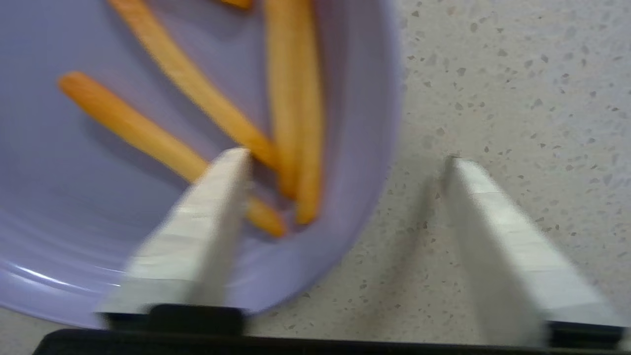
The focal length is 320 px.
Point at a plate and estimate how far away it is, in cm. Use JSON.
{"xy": [88, 193], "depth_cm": 15.1}
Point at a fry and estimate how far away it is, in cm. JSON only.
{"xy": [176, 64], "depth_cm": 12.2}
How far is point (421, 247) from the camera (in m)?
0.159
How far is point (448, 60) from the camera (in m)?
0.116
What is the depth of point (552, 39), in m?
0.112
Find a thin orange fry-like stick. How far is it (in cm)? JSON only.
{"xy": [309, 116], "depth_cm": 12.6}
